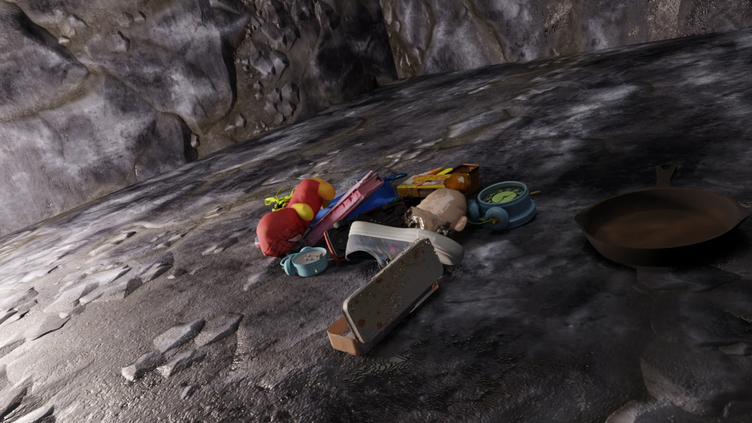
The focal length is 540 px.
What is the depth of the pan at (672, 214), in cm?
91.6
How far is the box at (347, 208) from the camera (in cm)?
119.8
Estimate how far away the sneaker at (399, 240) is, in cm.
99.0
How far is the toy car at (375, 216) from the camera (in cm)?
113.2
